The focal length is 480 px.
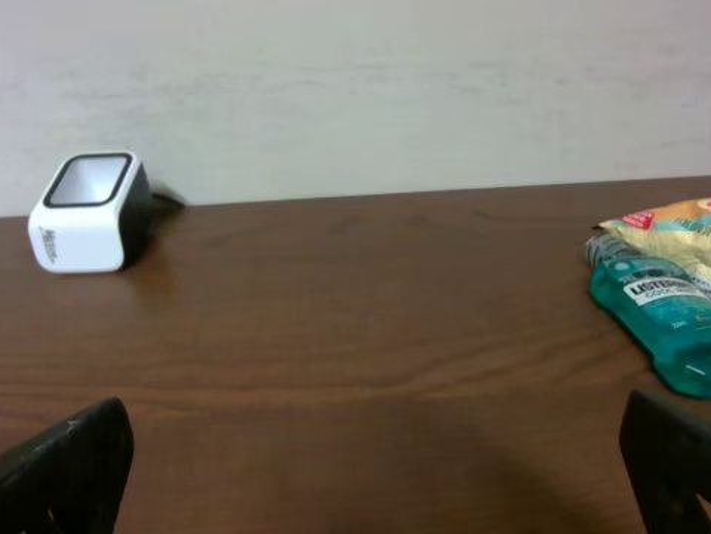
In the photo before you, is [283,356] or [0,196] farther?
[0,196]

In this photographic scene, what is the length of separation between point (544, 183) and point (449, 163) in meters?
0.126

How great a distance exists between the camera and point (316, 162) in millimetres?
583

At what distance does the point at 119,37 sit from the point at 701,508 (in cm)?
60.2

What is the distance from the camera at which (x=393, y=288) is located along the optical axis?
0.426m

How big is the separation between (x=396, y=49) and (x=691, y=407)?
0.430 m

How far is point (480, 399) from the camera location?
1.024 ft

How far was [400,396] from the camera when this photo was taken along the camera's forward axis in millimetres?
320

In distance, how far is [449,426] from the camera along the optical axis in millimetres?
297

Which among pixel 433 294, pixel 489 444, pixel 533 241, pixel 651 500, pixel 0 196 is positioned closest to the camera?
pixel 651 500

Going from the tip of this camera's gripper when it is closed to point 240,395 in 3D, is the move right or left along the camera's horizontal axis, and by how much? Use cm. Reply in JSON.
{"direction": "left", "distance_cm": 8.1}

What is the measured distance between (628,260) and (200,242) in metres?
0.409

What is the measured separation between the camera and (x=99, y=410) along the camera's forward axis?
87 mm

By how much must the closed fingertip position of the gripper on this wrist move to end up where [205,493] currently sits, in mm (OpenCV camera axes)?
(-86, 92, 175)

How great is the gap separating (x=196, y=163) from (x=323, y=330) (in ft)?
1.020

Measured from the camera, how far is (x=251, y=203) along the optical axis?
59.8 cm

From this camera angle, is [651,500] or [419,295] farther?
[419,295]

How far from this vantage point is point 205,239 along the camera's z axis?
20.57 inches

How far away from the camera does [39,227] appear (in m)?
0.451

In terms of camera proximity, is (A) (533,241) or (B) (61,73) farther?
(B) (61,73)

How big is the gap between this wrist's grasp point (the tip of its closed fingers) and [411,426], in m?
0.217

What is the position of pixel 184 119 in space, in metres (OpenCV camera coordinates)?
(-0.196, -0.169, 0.555)

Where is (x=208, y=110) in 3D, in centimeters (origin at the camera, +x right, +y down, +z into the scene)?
(-16.8, -17.8, 55.1)

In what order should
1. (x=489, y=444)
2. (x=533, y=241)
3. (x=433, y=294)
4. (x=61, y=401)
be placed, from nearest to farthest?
1. (x=489, y=444)
2. (x=61, y=401)
3. (x=433, y=294)
4. (x=533, y=241)

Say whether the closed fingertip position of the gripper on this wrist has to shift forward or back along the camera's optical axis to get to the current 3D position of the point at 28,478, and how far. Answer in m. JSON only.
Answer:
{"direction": "back", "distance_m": 0.026}

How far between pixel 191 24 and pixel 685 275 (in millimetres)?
523

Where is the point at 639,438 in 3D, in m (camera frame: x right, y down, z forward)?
(0.053, 0.032, 0.088)
